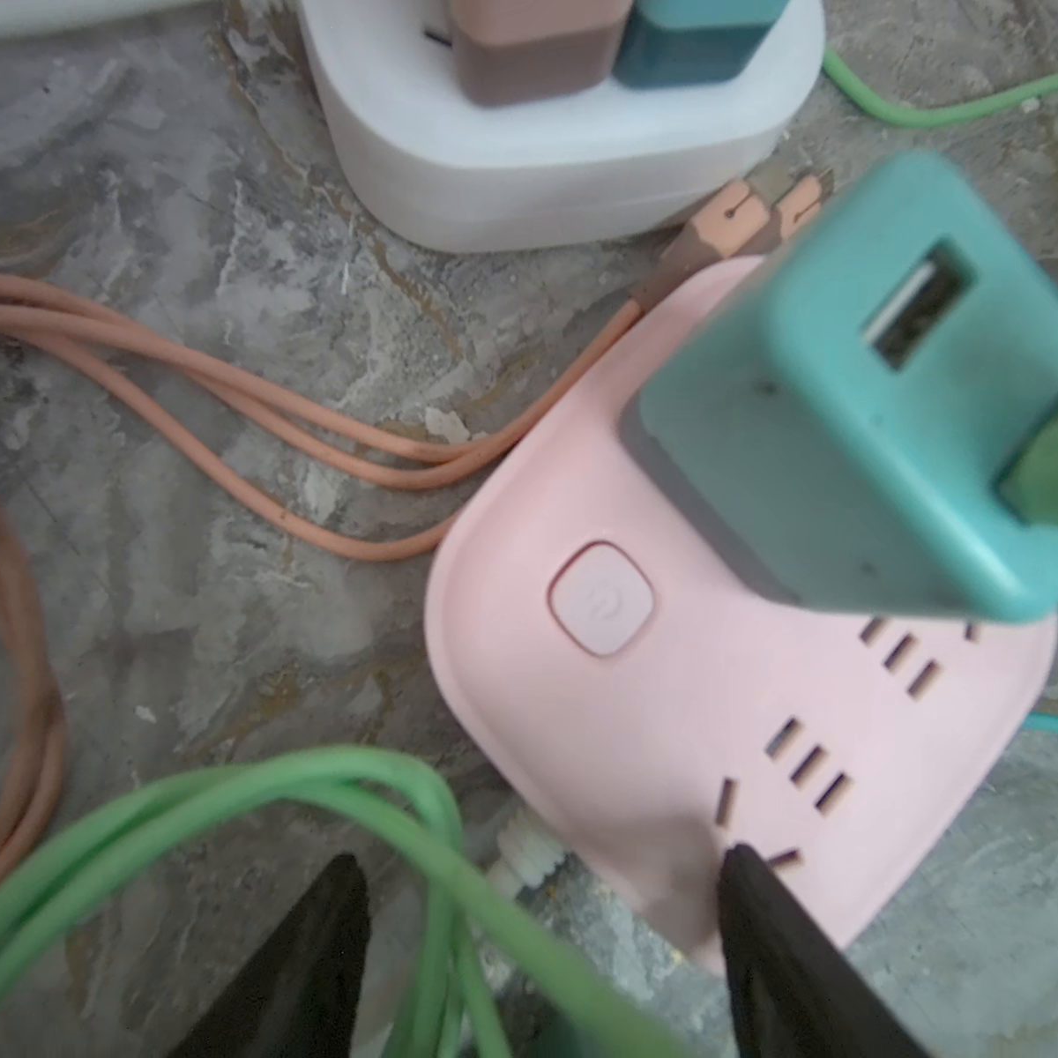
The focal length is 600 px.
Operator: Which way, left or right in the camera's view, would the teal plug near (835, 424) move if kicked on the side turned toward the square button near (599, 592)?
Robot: right
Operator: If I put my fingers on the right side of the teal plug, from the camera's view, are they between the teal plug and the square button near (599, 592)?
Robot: no
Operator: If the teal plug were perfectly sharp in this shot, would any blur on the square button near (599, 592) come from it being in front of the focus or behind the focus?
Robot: behind the focus
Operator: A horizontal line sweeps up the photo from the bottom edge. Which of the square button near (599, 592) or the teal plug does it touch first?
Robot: the square button
